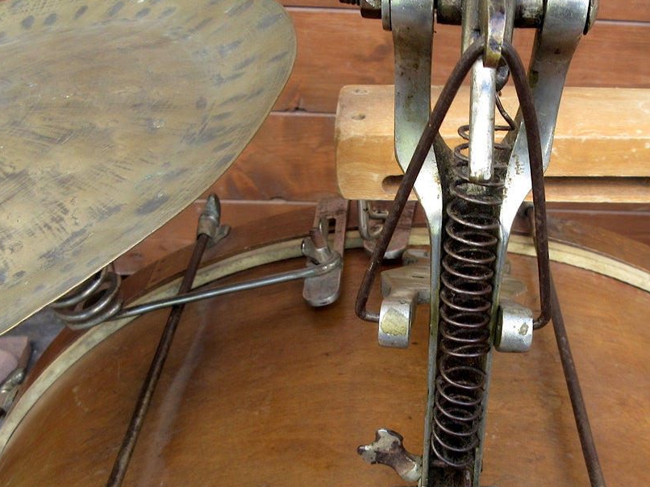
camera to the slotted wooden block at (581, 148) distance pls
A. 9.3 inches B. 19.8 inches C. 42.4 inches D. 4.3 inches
B
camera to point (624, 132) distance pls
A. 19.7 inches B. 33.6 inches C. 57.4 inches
A
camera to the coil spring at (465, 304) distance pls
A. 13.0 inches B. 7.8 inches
A
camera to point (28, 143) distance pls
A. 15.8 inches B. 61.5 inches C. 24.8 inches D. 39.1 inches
A
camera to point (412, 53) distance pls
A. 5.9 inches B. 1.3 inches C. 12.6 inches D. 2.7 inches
C
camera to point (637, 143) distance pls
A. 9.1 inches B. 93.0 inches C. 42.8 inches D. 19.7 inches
D
